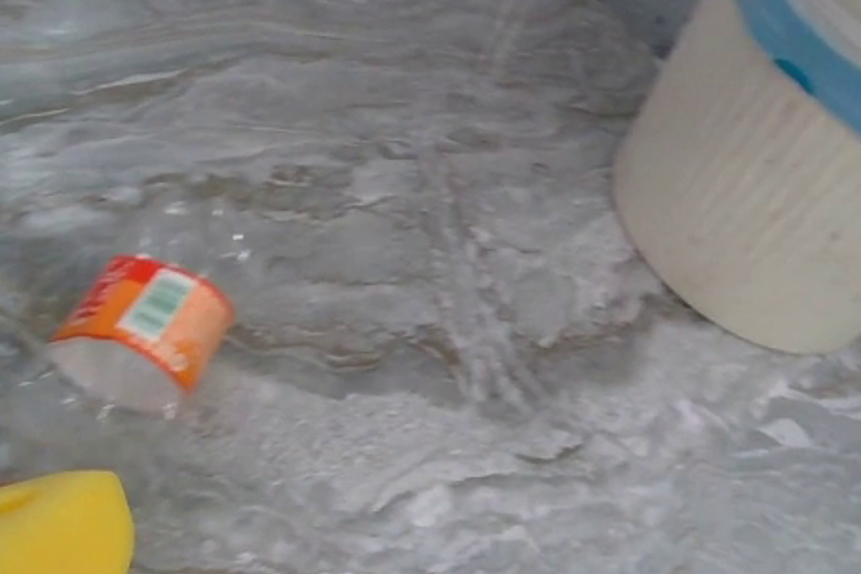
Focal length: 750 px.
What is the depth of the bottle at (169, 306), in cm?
30.6
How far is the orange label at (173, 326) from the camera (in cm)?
29.5
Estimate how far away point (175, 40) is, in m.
0.481
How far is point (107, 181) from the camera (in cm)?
39.3
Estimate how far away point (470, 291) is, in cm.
43.4
